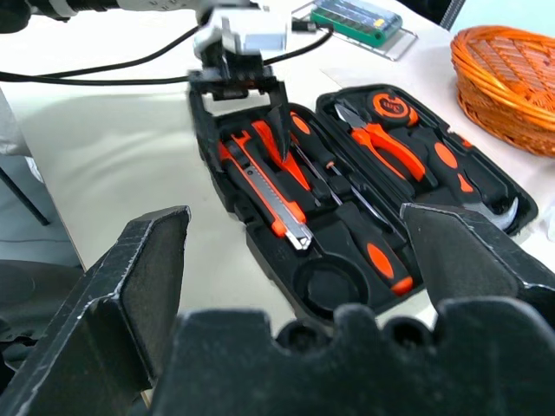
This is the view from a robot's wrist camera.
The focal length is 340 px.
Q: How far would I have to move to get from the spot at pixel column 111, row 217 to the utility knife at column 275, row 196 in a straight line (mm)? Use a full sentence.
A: The real-world distance between the spot at pixel column 111, row 217 and the utility knife at column 275, row 196 is approximately 141 mm.
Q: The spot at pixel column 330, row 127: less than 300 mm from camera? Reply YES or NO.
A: NO
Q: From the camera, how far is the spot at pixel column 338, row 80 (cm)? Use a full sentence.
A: The spot at pixel column 338, row 80 sits 49.7 cm from the camera.
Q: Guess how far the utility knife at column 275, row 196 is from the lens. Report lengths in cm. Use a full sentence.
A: The utility knife at column 275, row 196 lies at roughly 30.2 cm from the camera.
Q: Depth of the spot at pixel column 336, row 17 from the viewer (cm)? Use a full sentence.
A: Measured from the camera, the spot at pixel column 336, row 17 is 57.9 cm away.
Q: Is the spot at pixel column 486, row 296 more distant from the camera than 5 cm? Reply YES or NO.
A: YES
